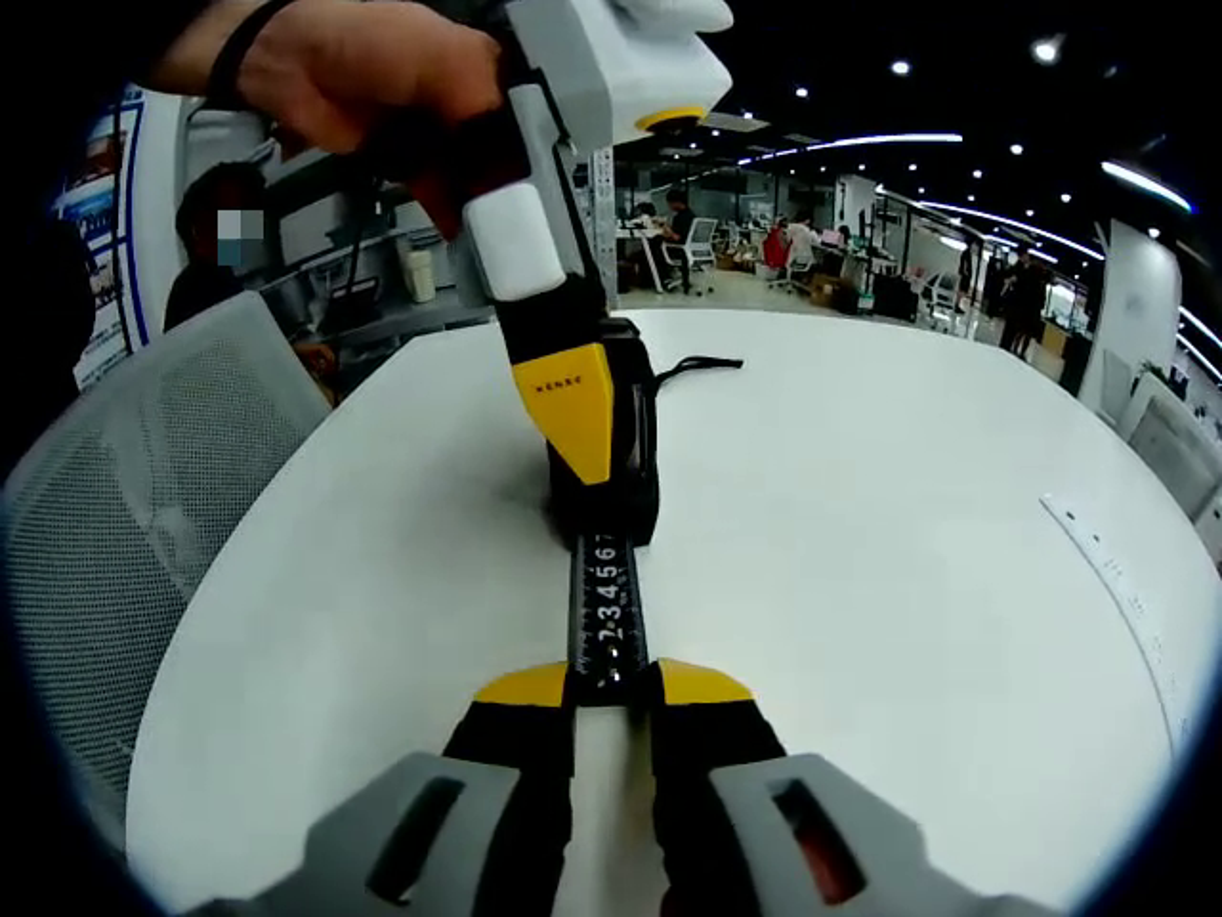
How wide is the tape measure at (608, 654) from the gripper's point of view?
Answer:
Best guess: 0.023 metres.
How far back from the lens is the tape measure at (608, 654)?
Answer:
The camera is 0.116 metres from the tape measure at (608, 654).
